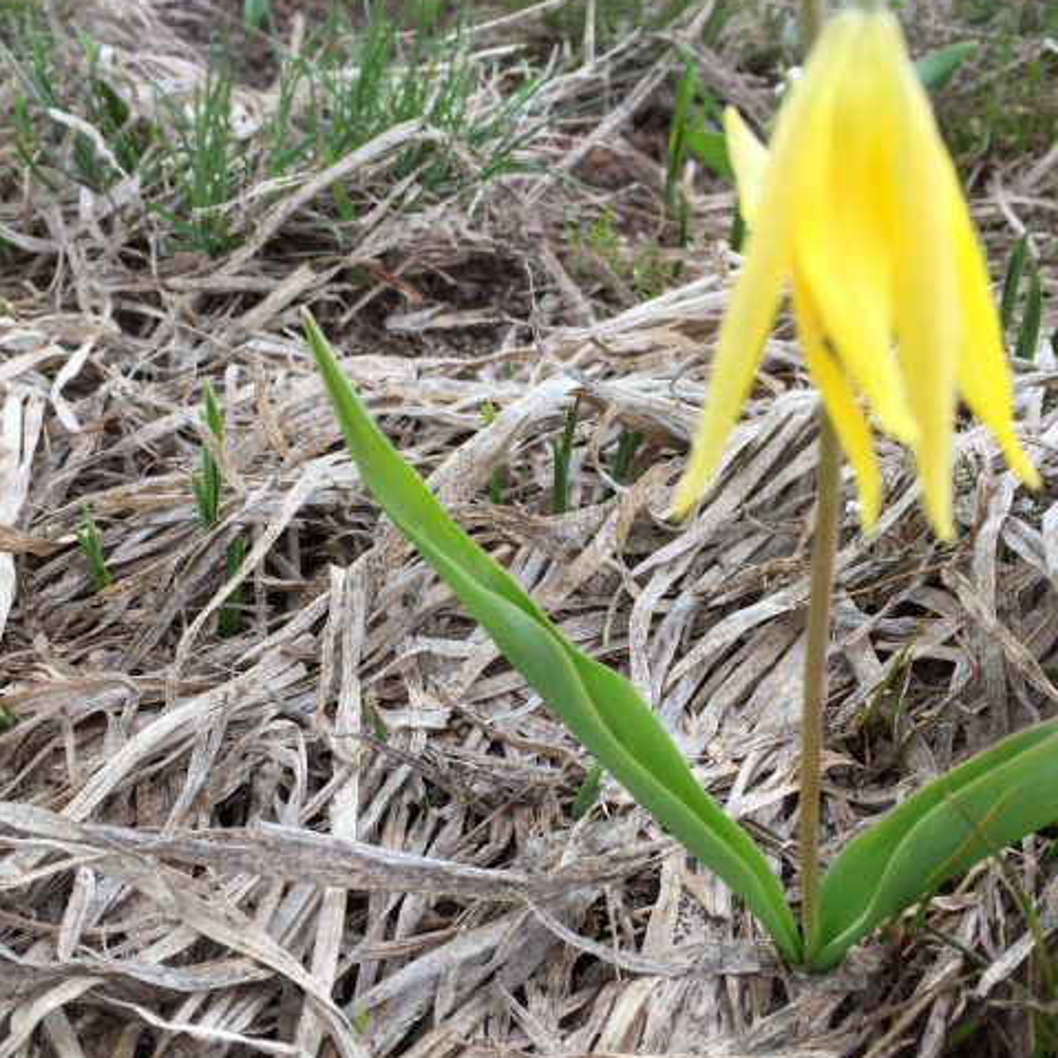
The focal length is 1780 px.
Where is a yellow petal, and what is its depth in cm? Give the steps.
Location: (926, 286)
Edges: (895, 20), (944, 537)
Apparent size = √((944 − 895)² + (537 − 20)²) = 519 px
Physical size ≈ 5.3 cm
Distance from the camera = focal length × physical size / apparent size = 1780 × 5.3 / 519 = 18.2 cm
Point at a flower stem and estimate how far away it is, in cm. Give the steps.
Location: (818, 683)
Edges: (809, 961), (822, 409)
Apparent size = √((822 − 809)² + (961 − 409)²) = 552 px
Physical size ≈ 6.8 cm
Distance from the camera = focal length × physical size / apparent size = 1780 × 6.8 / 552 = 21.9 cm
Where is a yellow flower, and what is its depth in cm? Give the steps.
Location: (862, 270)
Edges: (836, 18), (871, 526)
Apparent size = √((871 − 836)² + (526 − 18)²) = 509 px
Physical size ≈ 5.2 cm
Distance from the camera = focal length × physical size / apparent size = 1780 × 5.2 / 509 = 18.2 cm
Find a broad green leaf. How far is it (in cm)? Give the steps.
Location: (559, 670)
Edges: (303, 316), (798, 957)
Apparent size = √((798 − 303)² + (957 − 316)²) = 810 px
Physical size ≈ 11.0 cm
Distance from the camera = focal length × physical size / apparent size = 1780 × 11.0 / 810 = 24.2 cm
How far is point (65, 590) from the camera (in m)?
0.349
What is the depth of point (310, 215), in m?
0.447
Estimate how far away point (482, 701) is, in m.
0.322
